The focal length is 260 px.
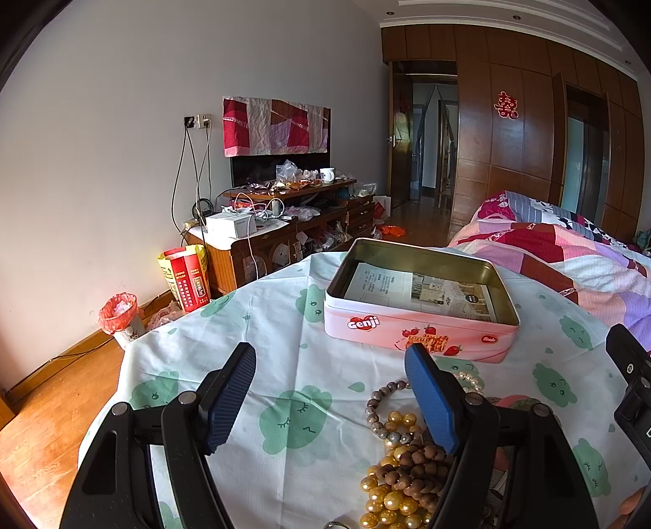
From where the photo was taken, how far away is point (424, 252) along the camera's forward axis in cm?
33.0

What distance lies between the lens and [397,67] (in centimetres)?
251.4

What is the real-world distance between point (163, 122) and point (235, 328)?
1.339 meters

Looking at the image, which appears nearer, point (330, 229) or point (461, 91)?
point (330, 229)

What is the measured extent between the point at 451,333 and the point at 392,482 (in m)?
0.146

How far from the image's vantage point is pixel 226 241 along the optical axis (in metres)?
1.065

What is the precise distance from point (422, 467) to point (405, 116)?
3.822 m

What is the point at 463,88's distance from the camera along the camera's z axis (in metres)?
2.095

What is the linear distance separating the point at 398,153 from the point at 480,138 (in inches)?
45.17

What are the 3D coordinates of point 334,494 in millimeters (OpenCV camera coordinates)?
(5, 138, 107)

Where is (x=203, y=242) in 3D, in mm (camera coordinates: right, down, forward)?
(-622, -120, 1191)

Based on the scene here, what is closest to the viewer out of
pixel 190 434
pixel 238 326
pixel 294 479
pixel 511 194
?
pixel 190 434

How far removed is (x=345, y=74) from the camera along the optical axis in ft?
6.496

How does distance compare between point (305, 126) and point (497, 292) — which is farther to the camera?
point (305, 126)

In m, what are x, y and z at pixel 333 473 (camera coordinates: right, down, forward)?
(0.004, 0.132, 0.121)

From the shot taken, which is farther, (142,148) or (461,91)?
(461,91)

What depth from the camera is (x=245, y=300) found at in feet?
0.952

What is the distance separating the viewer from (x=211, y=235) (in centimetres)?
112.8

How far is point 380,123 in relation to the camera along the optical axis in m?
2.668

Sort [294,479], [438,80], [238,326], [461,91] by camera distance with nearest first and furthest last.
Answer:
[294,479], [238,326], [461,91], [438,80]

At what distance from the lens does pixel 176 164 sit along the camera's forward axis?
3.708 feet

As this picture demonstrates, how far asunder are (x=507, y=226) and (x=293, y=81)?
5.691 feet

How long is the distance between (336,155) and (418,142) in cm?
212.6
